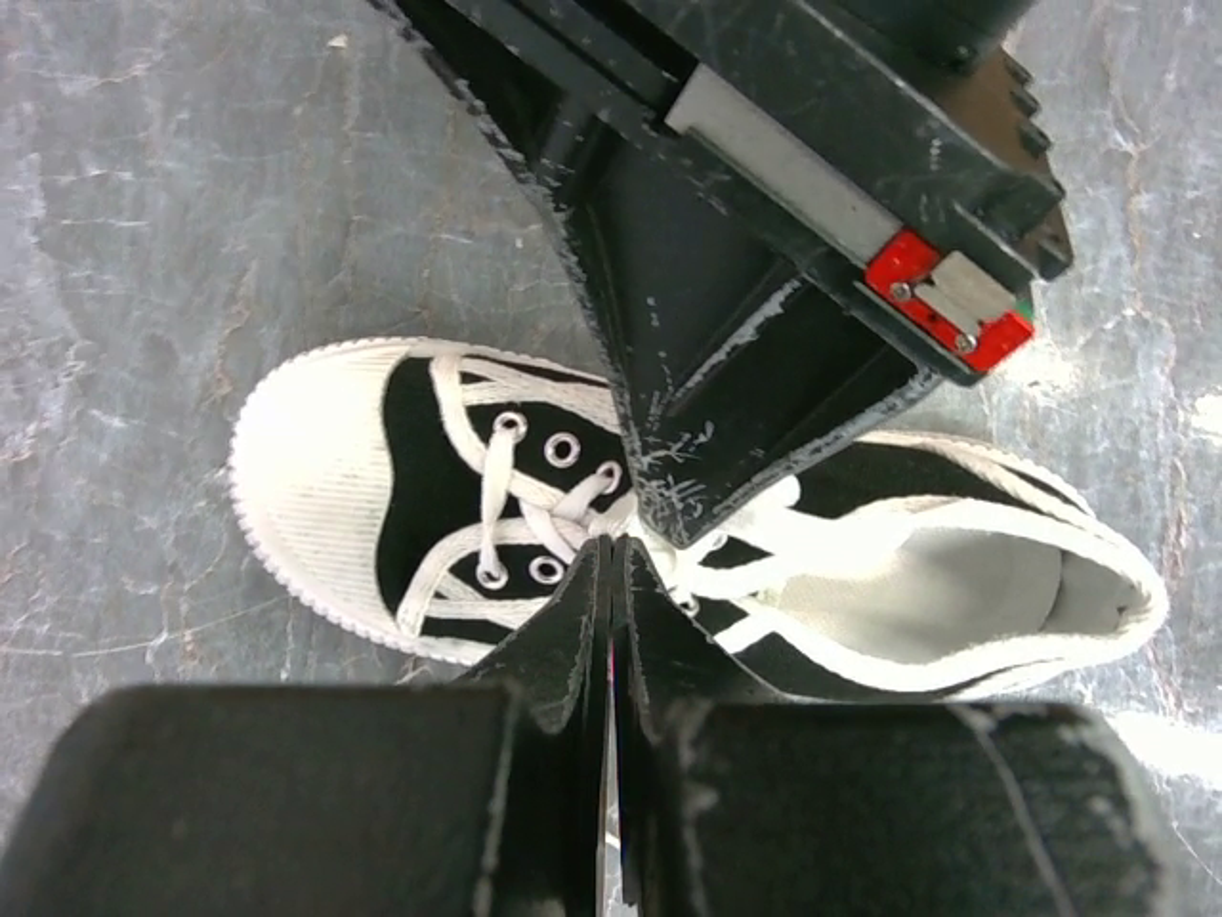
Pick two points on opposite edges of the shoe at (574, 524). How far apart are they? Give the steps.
Physical size ~ 23.2 cm
Edge pixels: (231, 459), (1150, 634)
Size in the image = sqrt((1150 - 231)**2 + (634 - 459)**2) = 936 px
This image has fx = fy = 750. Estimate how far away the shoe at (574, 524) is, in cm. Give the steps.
Depth = focal length * physical size / size in the image = 750 * 23.2 / 936 = 18.6 cm
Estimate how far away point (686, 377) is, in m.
0.136
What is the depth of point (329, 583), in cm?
20.7
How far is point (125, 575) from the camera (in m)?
0.242
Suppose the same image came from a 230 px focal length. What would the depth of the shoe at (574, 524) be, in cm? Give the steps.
Depth = focal length * physical size / size in the image = 230 * 23.2 / 936 = 5.7 cm
